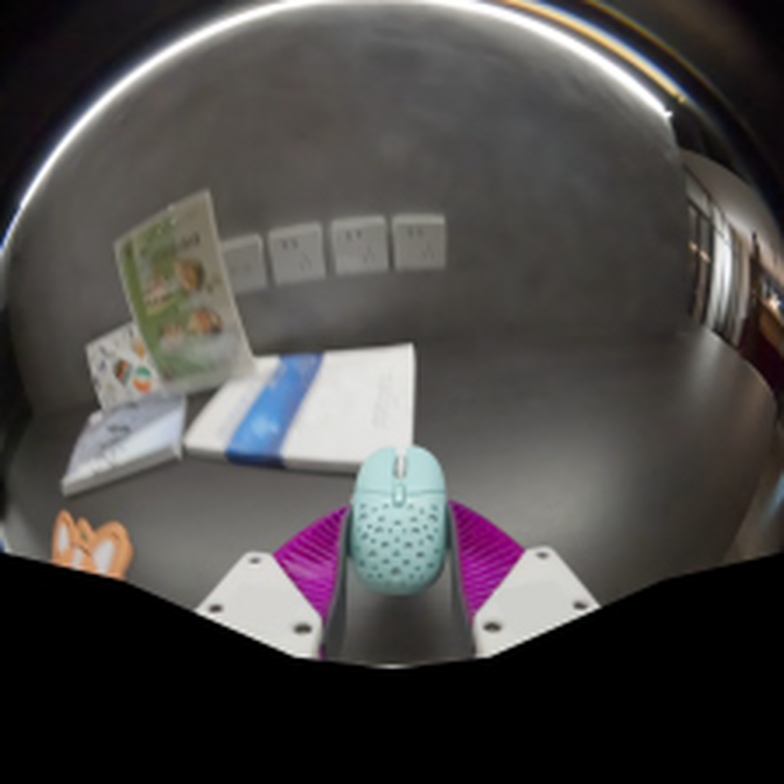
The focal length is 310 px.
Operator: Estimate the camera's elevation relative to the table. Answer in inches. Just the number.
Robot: 10.1
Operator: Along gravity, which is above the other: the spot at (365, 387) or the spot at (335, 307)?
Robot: spot at (335, 307)
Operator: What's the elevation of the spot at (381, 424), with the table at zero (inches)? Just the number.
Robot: 0.9
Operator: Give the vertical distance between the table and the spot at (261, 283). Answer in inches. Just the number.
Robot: 6.0
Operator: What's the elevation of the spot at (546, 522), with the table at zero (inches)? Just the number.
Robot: 0.0
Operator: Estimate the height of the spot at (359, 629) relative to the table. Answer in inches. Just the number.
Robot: 0.0
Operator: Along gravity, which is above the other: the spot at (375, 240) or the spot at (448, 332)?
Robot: spot at (375, 240)
